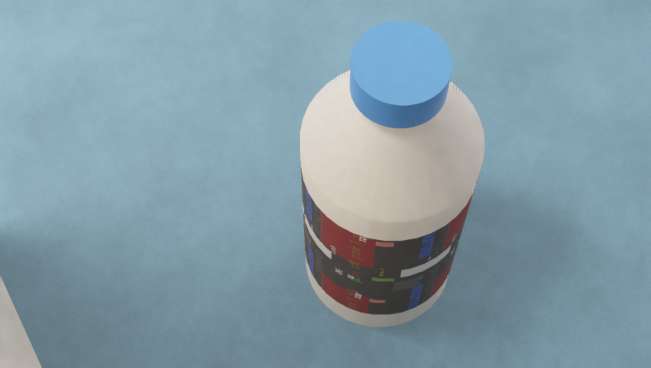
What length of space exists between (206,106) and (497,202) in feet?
0.460

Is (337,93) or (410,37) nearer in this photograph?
(410,37)

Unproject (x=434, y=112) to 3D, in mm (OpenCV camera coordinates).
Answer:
(32, -21, 286)

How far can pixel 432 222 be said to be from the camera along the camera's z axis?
1.031 ft

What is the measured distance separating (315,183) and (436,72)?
5.9 centimetres

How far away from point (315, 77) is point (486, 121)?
0.272ft

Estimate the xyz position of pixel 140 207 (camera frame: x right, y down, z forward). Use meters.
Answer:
(-0.081, 0.010, 0.424)

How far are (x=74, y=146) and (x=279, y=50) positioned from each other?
10.7 centimetres

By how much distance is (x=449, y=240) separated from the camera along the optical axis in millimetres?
341

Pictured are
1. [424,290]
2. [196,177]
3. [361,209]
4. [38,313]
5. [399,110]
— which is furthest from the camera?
[196,177]

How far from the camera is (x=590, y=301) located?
403 millimetres

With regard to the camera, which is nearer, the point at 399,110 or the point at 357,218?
the point at 399,110

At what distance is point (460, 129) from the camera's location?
1.001ft

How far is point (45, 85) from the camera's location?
0.453 meters

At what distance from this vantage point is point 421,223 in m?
0.311

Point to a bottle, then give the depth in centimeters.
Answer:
(388, 176), 29.9 centimeters

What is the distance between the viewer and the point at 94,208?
0.424m

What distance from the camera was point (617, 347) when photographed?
394 millimetres
